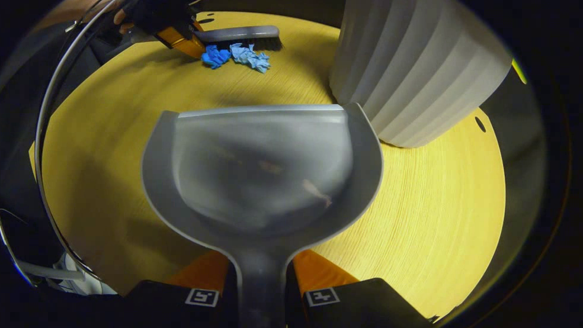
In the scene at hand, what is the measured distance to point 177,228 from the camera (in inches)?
3.89

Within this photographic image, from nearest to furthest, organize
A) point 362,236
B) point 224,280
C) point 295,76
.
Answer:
point 224,280 < point 362,236 < point 295,76

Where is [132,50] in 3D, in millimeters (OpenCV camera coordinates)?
(-408, -359, 278)

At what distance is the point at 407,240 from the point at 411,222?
0.022 m

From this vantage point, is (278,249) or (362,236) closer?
(278,249)

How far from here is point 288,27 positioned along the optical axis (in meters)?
0.347

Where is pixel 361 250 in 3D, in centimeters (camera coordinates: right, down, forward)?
(7.0, 9.1, 15.5)

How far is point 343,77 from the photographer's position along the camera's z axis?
0.191 metres

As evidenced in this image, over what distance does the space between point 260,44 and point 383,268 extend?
1.370ft

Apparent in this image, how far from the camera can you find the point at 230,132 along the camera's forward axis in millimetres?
165

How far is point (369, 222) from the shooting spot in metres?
0.167

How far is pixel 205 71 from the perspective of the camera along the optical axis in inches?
9.43

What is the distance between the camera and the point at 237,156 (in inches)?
6.34

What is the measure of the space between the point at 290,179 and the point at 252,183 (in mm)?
32

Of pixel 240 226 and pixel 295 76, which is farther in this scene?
pixel 295 76

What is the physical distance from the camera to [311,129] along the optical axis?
6.78 inches

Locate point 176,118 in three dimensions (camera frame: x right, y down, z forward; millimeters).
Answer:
(-114, -53, 160)

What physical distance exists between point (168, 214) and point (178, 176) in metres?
0.050

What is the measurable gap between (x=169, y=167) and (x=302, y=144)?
0.402ft

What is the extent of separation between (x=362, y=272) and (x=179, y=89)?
0.340m

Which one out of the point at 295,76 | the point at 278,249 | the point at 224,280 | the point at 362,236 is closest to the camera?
the point at 224,280

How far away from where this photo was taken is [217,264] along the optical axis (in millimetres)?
93
